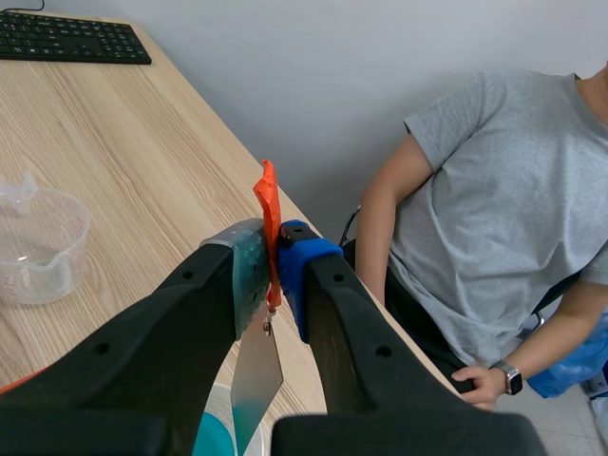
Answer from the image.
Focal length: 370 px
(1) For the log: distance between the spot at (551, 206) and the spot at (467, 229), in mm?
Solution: 156 millimeters
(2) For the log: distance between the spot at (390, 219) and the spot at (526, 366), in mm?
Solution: 423 millimeters
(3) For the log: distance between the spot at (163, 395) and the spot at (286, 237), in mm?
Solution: 56 millimeters
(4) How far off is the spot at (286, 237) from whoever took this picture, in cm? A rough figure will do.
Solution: 12 centimeters
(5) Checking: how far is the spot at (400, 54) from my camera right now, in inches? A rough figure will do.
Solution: 33 inches
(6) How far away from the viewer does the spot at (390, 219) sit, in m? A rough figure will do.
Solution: 0.80 meters
